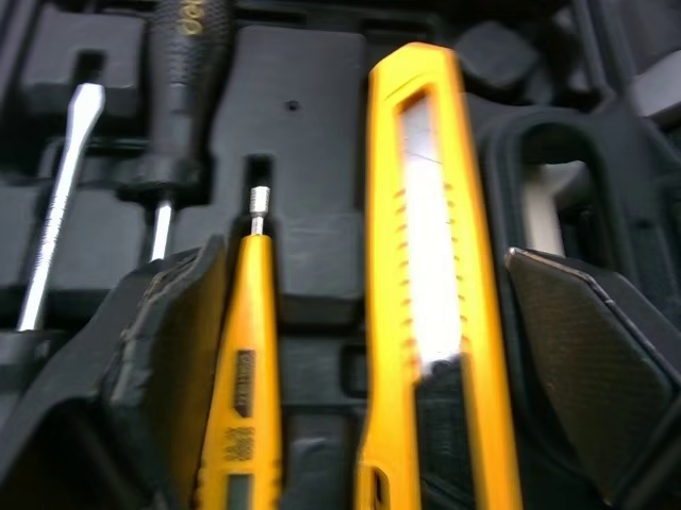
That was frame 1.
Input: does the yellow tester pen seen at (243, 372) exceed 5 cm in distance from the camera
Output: yes
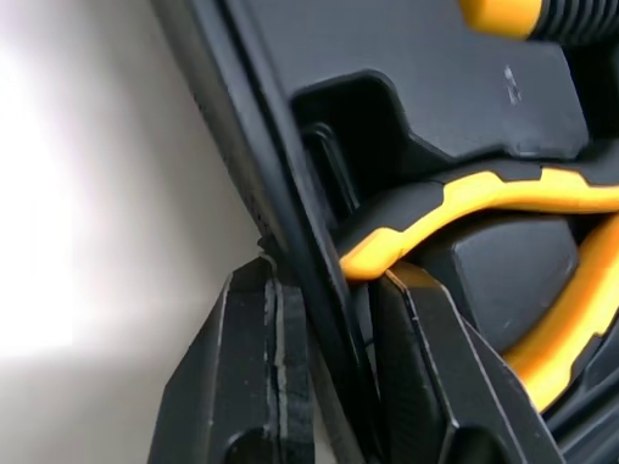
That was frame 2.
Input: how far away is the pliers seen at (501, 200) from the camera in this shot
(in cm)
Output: 9.8 cm
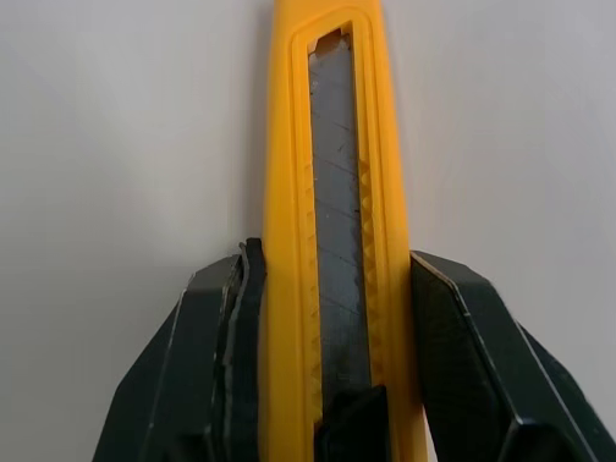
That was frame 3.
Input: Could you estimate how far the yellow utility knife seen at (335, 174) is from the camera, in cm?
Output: 9.8 cm
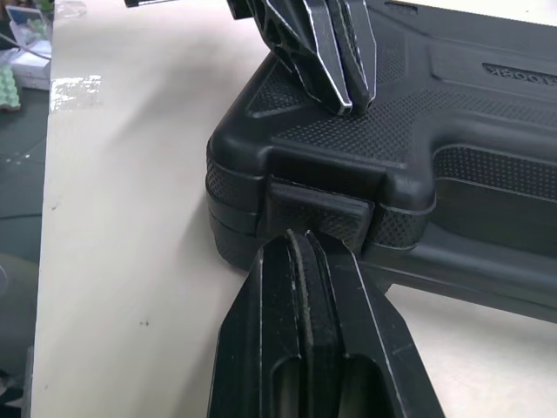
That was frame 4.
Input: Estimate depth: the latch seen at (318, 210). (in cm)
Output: 9.7 cm
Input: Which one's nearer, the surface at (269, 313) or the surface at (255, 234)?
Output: the surface at (269, 313)
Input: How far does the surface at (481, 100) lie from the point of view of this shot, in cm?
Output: 12.3 cm
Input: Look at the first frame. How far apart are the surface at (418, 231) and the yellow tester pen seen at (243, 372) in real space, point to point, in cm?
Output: 5.4 cm
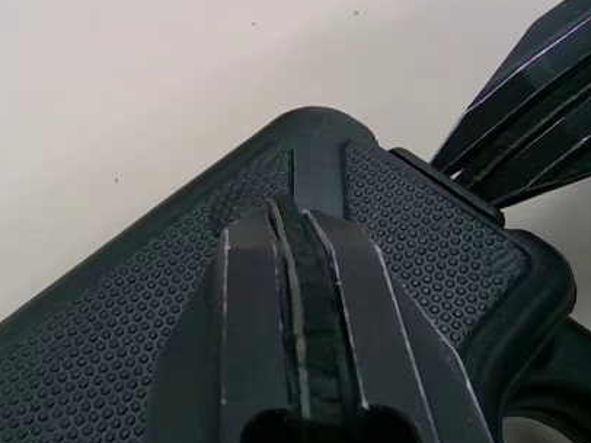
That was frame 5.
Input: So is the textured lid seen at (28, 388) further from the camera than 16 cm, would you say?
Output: no
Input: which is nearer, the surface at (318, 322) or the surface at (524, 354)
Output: the surface at (318, 322)
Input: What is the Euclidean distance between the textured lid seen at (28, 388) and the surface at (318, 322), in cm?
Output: 5.8 cm
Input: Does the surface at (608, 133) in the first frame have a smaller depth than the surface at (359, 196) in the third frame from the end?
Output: no
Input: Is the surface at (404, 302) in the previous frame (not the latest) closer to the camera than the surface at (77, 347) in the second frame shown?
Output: no
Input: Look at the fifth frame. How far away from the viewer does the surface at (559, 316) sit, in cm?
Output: 9.6 cm
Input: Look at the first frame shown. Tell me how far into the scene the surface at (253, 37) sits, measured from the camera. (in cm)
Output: 13.1 cm
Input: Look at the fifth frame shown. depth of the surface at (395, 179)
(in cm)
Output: 11.9 cm
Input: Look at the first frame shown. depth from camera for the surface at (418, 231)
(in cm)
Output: 10.6 cm
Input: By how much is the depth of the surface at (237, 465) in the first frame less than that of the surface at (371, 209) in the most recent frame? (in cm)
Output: 2.3 cm
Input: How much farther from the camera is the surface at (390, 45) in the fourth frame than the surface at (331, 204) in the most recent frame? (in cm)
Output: 4.1 cm
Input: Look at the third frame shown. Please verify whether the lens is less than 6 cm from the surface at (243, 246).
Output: no
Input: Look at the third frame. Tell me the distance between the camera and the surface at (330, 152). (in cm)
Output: 10.0 cm
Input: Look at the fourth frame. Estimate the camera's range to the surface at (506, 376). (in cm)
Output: 10.9 cm
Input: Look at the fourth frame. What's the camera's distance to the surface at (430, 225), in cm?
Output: 10.2 cm
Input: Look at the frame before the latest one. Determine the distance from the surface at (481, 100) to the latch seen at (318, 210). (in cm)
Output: 7.8 cm
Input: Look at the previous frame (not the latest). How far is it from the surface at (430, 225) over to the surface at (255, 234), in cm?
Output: 5.5 cm
